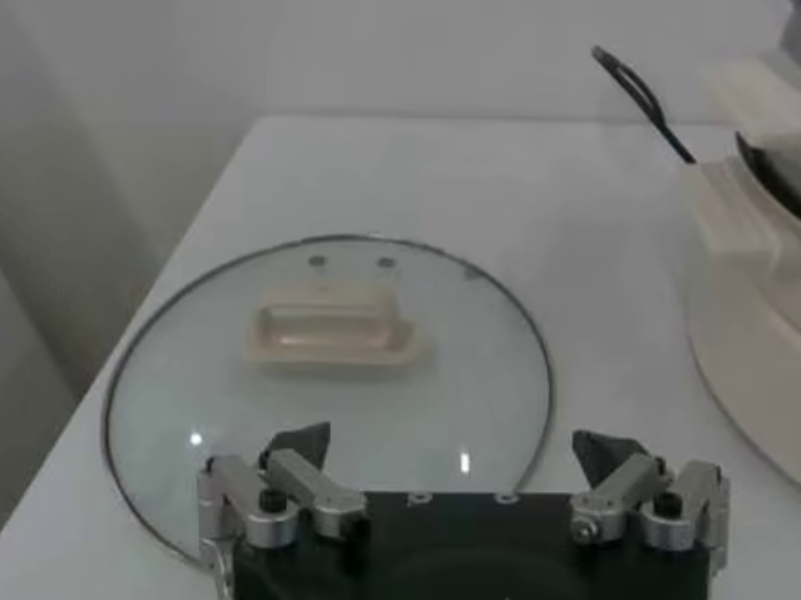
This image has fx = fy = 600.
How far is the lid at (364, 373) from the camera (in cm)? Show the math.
Physical span ≈ 27.8 cm
Edges: (103, 429), (538, 337)
Span in pixels = √((538 − 103)² + (429 − 337)²) = 445 px
Depth = focal length × physical span / span in pixels = 600 × 27.8 / 445 = 37.5 cm
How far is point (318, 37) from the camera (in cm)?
60.9
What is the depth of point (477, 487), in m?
0.326
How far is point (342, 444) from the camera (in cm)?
34.6
